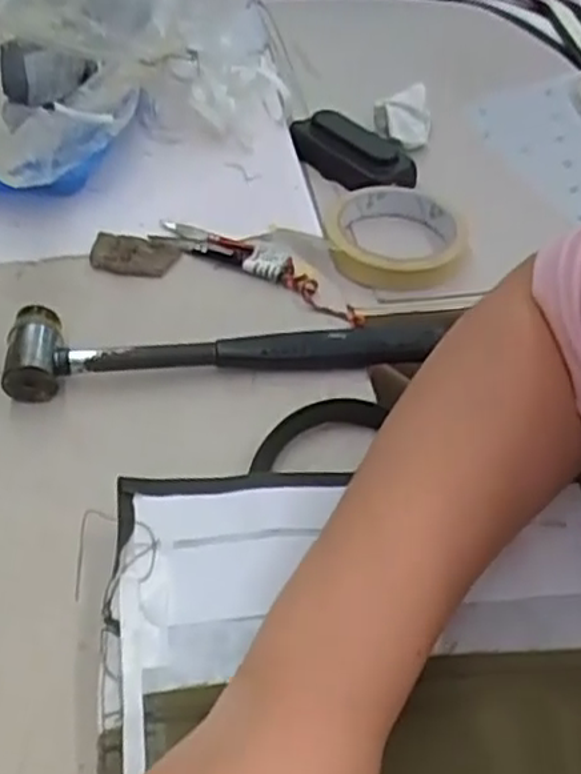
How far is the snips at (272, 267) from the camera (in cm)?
52.4
